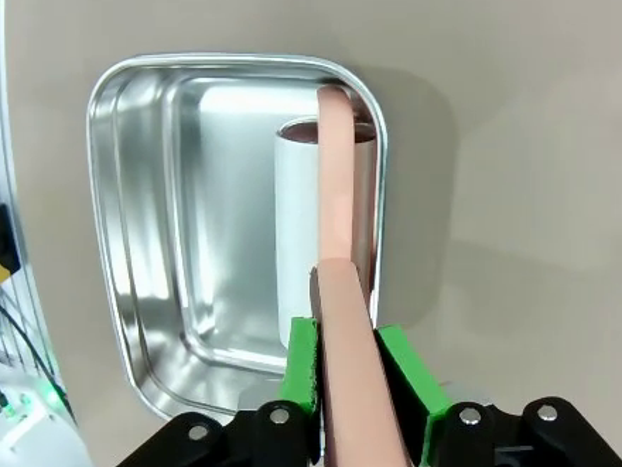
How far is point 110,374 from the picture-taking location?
1.111 feet

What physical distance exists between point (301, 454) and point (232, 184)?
7.19 inches

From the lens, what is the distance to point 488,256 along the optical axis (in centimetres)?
23.8

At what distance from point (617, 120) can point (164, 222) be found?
23.0cm

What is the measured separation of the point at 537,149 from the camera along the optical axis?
8.40 inches

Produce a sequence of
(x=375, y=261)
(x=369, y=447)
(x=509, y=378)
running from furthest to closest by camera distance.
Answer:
(x=509, y=378), (x=375, y=261), (x=369, y=447)

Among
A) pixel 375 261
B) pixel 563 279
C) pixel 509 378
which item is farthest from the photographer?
pixel 509 378

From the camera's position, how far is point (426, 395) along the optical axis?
0.370 feet

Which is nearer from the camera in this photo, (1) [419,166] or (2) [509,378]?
(1) [419,166]

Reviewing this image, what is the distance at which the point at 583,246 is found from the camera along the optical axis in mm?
223

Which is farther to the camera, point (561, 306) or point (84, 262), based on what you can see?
point (84, 262)

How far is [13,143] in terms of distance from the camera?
0.956ft

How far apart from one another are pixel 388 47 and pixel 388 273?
0.362 feet

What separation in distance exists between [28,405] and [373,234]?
609 mm

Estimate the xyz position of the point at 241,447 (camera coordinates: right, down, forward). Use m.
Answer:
(-0.016, 0.046, 0.103)

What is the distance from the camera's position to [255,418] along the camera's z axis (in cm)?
10.7

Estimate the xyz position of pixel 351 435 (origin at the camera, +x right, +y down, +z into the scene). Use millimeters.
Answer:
(8, 43, 104)

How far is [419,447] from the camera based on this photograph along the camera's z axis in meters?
0.11

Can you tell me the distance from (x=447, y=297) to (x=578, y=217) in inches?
3.04

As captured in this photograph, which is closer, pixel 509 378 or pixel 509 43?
pixel 509 43

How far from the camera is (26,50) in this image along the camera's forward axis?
0.27 meters

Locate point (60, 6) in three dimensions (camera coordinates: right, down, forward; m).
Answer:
(-0.146, -0.127, 0.249)

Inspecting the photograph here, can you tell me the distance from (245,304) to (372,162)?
0.13 metres
